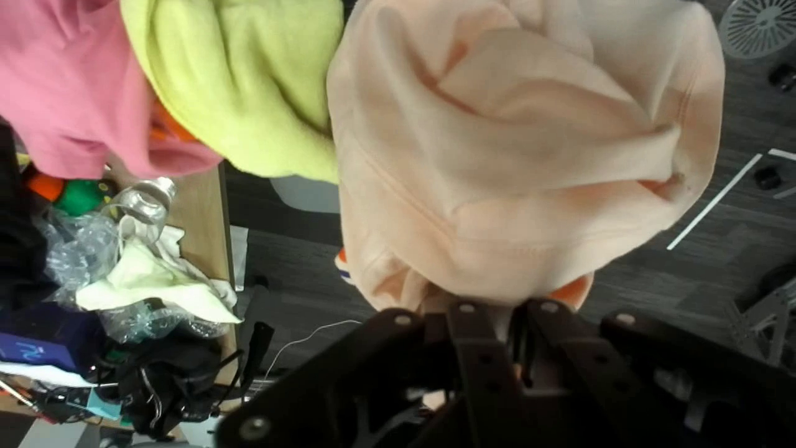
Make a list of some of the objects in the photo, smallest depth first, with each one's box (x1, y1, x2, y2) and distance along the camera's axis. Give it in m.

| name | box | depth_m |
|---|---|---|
| pink cloth | [0, 0, 221, 179] | 0.260 |
| yellow-green cloth | [121, 0, 343, 184] | 0.262 |
| black bag | [0, 124, 57, 310] | 0.777 |
| green ball | [53, 180, 104, 217] | 0.818 |
| clear plastic bag | [34, 208, 118, 307] | 0.836 |
| pale green cloth | [76, 238, 241, 324] | 0.928 |
| dark blue box | [0, 302, 106, 375] | 1.039 |
| clear plastic bag | [98, 299, 229, 343] | 1.046 |
| black bag | [114, 332, 239, 440] | 1.140 |

